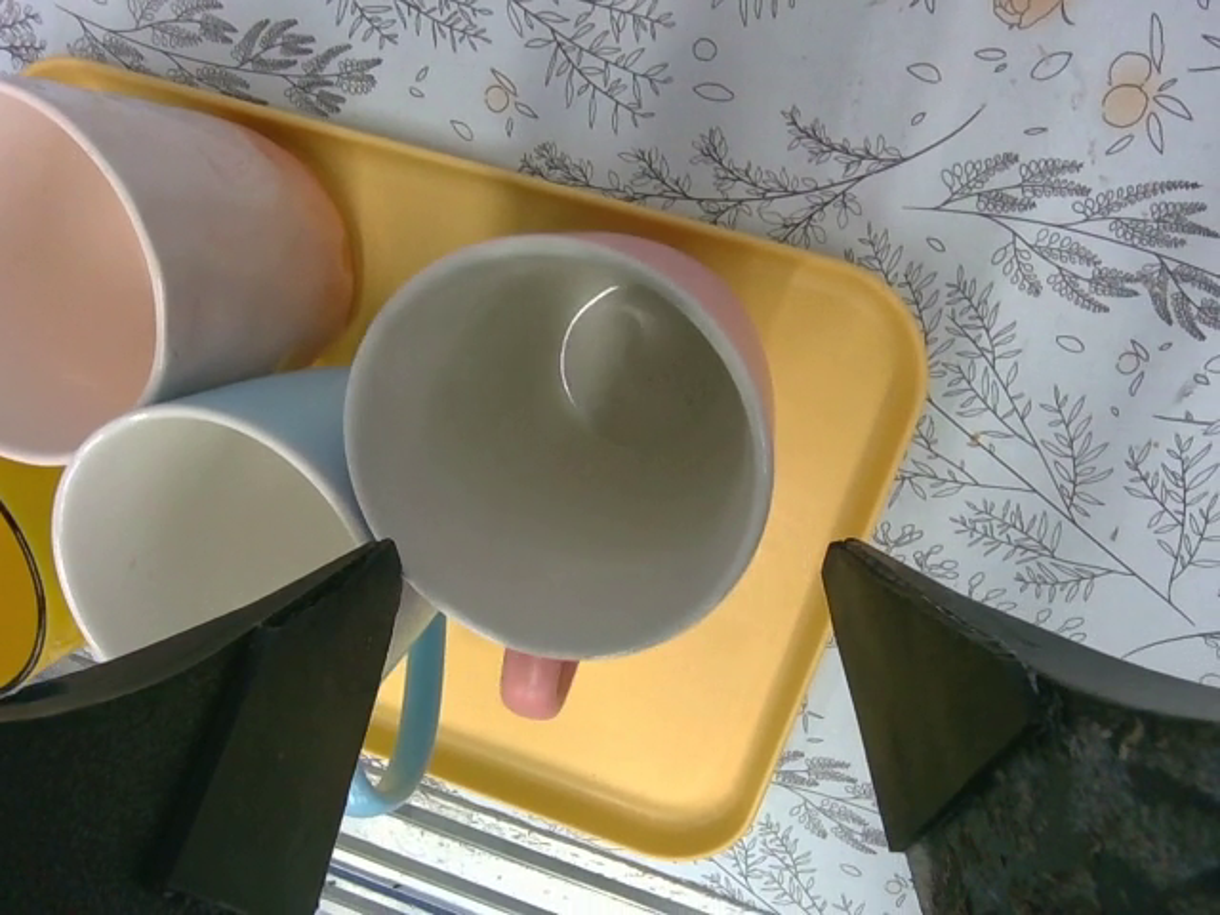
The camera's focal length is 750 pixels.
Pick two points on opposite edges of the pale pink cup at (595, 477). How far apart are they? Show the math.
Real span ≈ 7.9 cm
Opposite edges: (452, 256), (690, 625)
Apparent span = sqrt((690 - 452)^2 + (625 - 256)^2) = 439 px
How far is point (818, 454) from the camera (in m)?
0.23
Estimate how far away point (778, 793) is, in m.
0.27
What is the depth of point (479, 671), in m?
0.28
